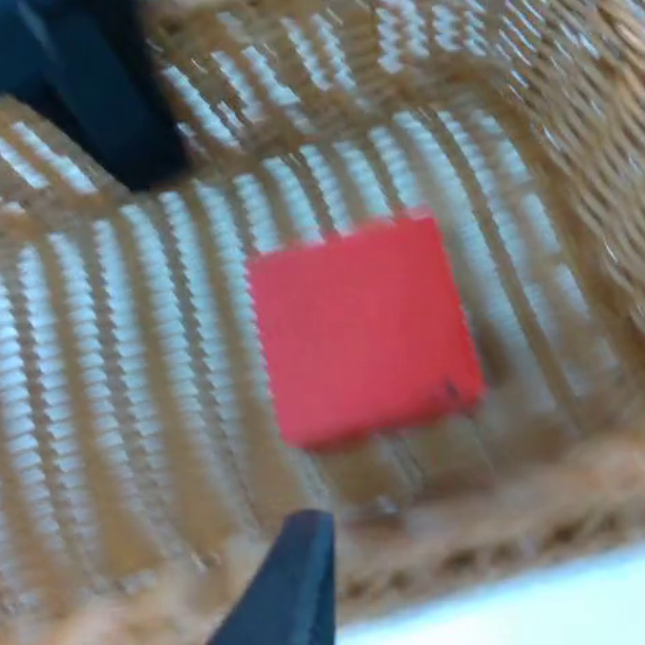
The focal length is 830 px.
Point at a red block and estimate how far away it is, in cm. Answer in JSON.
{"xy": [366, 343], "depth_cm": 21.1}
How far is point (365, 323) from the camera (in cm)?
21.3
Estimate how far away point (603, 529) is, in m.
0.196
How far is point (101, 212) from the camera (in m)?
0.355
